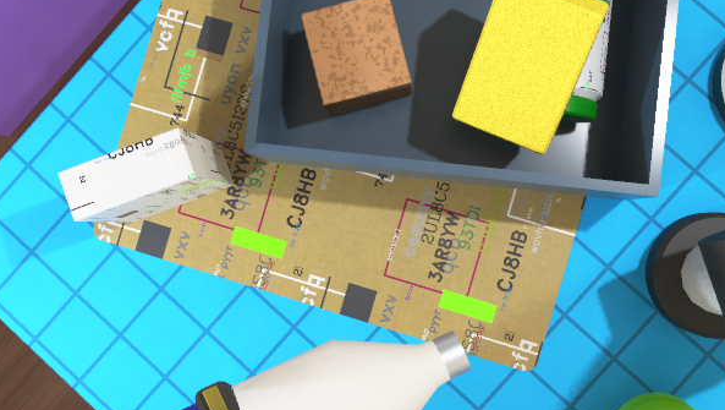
Give me the depth of the box at (x=146, y=178). Answer in cm. Roughly is fine.
71
What's the camera depth reading for the sponge at (x=529, y=58)? Answer in cm. Roughly is fine.
73
Does the spot at (x=352, y=70) fall at a range of less than 50 centimetres from the camera?
No
Distance between the box at (x=146, y=178) and the sponge at (x=529, y=58) please
Answer in cm. Roughly is fine.
28
